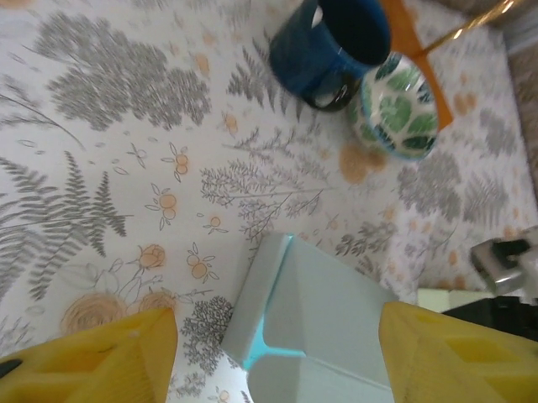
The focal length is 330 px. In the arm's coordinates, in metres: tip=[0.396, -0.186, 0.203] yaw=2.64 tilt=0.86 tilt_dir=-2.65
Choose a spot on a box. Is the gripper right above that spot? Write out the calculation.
Box: at (336, 327)
Going straight down, the gripper lands at: (148, 297)
Gap right in the image ≈ 0.107 m
Gap up in the image ≈ -0.021 m
Image right, in the arm's axes = (cos(yaw), sin(yaw)) = (cos(2.64), sin(2.64)) = (-0.877, 0.481)
Image up, in the arm's axes = (-sin(yaw), cos(yaw)) = (-0.481, -0.877)
Move = gap right * image right + gap up * image up = 0.107 * (-0.877, 0.481) + (-0.021) * (-0.481, -0.877) = (-0.084, 0.070) m
Target = tip + move = (0.396, -0.186) + (-0.084, 0.070) = (0.312, -0.116) m
Length of the move = sqrt((-0.084)^2 + 0.070^2) = 0.109 m
Lined up (within 0.02 m)? 0.109 >= 0.02, so no
